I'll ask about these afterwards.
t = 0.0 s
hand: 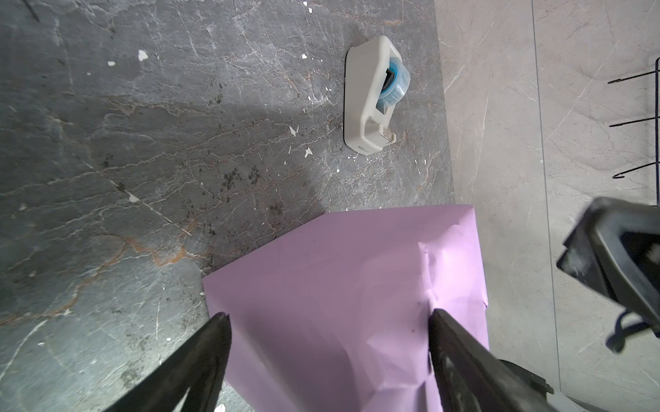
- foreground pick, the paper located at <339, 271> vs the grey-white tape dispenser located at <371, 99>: paper
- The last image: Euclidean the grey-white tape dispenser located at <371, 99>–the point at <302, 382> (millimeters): 242
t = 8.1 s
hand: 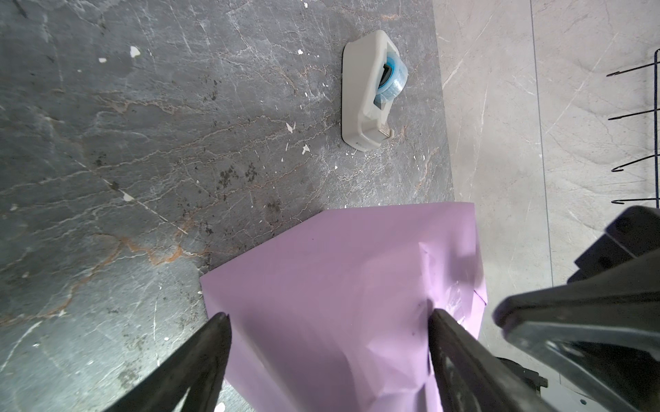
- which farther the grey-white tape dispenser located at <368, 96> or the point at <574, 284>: grey-white tape dispenser located at <368, 96>
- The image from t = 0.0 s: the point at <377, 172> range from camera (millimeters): 320
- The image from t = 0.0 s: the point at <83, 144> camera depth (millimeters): 114
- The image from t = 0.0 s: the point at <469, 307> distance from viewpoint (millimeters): 115
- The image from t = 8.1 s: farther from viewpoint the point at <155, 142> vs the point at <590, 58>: point at <590, 58>
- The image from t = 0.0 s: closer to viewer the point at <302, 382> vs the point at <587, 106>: point at <302, 382>
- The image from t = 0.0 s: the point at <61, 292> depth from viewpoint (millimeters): 107
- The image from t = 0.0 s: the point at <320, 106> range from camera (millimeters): 243
